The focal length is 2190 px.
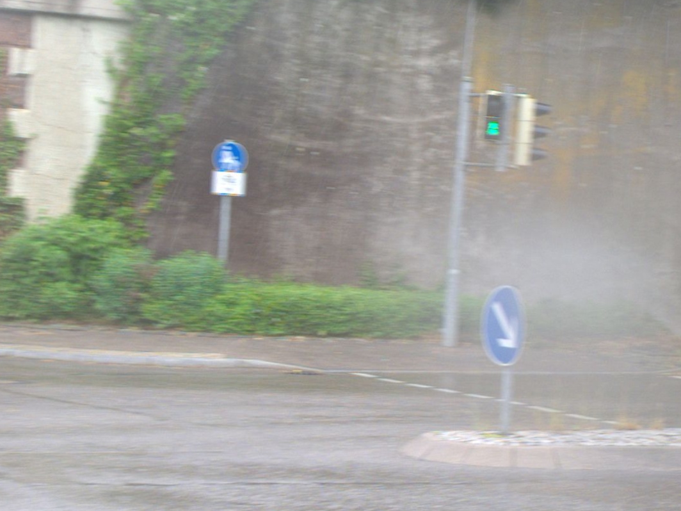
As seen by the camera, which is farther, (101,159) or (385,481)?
(101,159)

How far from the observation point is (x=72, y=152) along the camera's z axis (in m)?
31.4

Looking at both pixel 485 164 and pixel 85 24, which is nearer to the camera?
pixel 485 164

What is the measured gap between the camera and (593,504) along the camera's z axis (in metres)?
14.2

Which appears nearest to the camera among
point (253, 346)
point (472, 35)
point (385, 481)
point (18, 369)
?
point (385, 481)

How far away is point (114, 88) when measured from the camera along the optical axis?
104ft

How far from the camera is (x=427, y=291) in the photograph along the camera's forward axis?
29443 millimetres

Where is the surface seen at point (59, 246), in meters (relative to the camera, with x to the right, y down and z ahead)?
(-3.77, -0.12, 29.27)

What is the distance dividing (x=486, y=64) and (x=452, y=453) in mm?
14346

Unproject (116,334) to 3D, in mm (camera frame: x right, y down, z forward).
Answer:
(-2878, 1009, 28136)

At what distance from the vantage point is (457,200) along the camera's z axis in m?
29.6

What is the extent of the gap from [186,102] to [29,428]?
13.4m

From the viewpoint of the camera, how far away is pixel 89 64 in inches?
1242

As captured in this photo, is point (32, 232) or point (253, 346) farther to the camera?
point (32, 232)

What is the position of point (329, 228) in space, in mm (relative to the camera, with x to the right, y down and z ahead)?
(-151, -361, 30170)

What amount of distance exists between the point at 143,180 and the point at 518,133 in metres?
7.00

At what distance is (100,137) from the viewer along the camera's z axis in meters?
31.6

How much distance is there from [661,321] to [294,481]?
1514cm

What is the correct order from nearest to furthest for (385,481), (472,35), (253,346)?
(385,481), (253,346), (472,35)

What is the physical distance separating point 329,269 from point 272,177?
5.18 feet

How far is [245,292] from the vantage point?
2807 centimetres

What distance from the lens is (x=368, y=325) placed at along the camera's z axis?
91.0 feet

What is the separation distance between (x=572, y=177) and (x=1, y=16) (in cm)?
838
